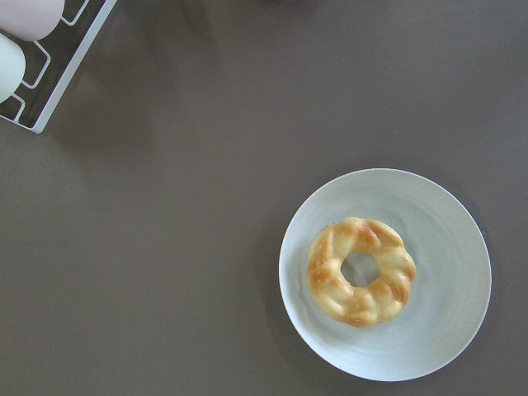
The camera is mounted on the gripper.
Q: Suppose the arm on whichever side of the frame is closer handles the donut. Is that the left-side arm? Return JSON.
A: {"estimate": "no"}
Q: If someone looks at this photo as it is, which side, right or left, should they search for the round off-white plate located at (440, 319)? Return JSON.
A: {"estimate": "right"}
